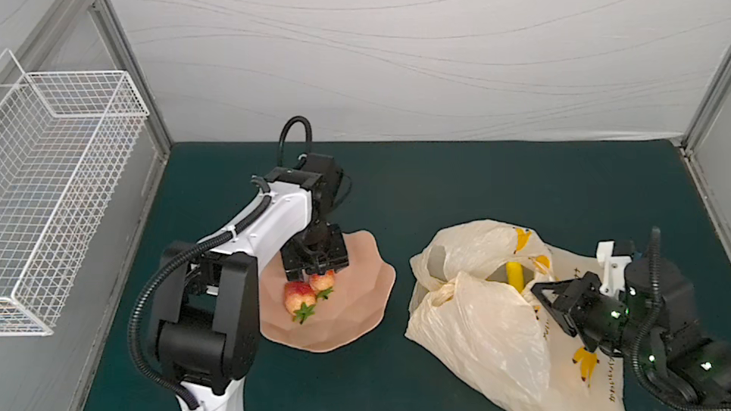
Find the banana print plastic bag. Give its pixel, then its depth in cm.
(475, 303), 76.4 cm
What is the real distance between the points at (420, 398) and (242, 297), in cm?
44.9
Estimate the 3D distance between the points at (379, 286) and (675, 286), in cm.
52.1
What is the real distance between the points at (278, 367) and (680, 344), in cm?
59.2
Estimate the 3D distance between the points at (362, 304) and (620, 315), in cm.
45.6
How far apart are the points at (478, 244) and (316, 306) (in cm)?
30.2
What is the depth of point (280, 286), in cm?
97.9
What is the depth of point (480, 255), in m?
0.930
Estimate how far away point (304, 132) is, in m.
0.877
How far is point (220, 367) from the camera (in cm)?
53.2
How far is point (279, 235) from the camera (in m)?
0.642
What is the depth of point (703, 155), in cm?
127.7
